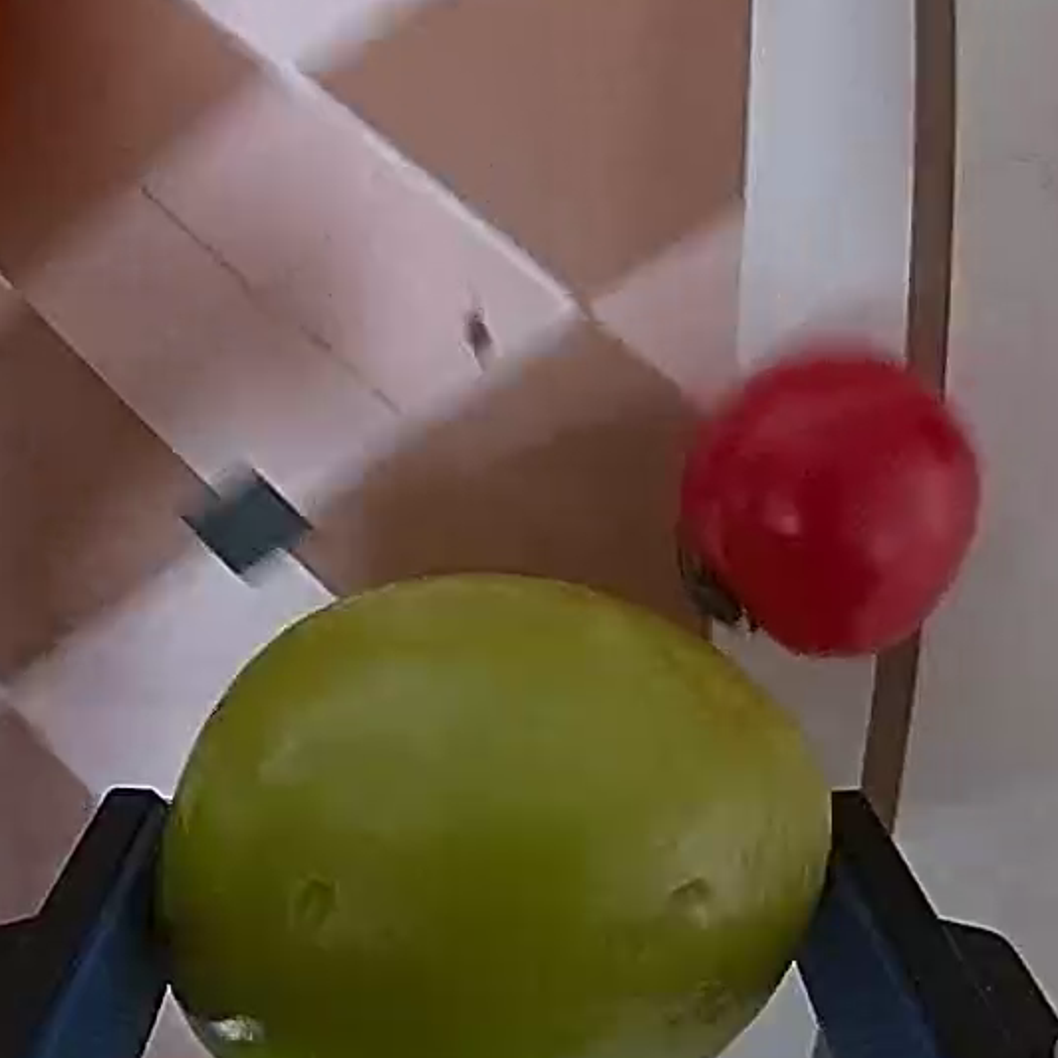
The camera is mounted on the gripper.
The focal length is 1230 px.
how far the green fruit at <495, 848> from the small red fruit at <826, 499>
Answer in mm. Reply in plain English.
I get 48 mm.
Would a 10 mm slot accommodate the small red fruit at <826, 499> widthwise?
No
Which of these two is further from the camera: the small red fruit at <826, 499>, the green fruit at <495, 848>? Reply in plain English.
The small red fruit, it's more distant.
